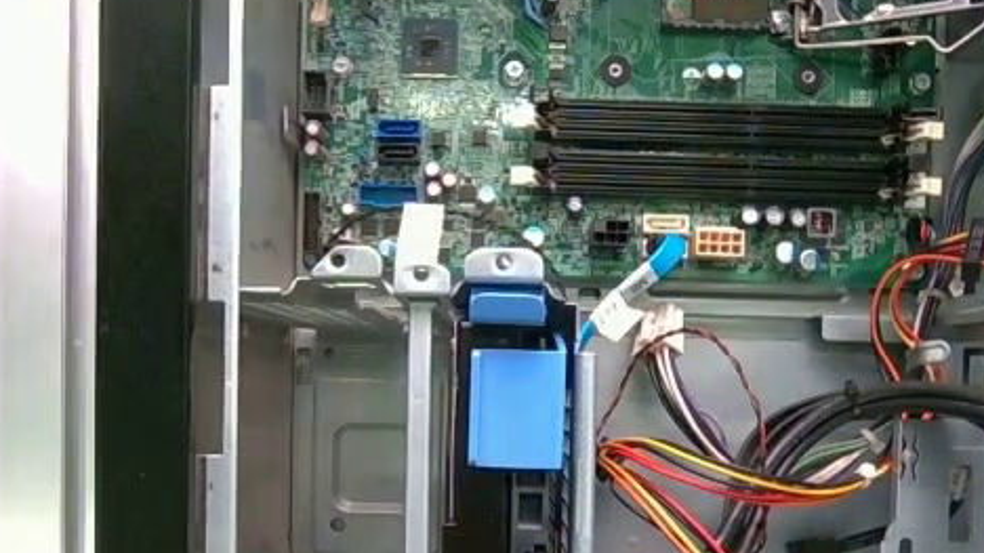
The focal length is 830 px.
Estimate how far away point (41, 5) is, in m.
0.333
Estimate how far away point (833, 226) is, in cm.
31.4
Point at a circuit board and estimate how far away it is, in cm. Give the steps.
Location: (436, 51)
Opposite edges: (308, 87), (934, 87)
Size in the image = 934 − 308 = 626 px
Physical size ≈ 24.0 cm
Distance from the camera = focal length × physical size / size in the image = 830 × 24.0 / 626 = 31.8 cm
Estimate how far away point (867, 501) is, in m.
0.338
